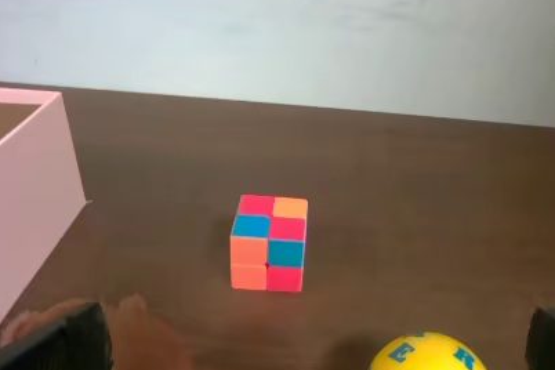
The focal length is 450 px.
[request] Depth estimate for the colour cube @ x=268, y=235, please. Tell me briefly.
[reply] Somewhere near 31cm.
[request] Give me the width of the colour cube @ x=268, y=235, please. Tell me briefly.
[reply] Around 5cm across.
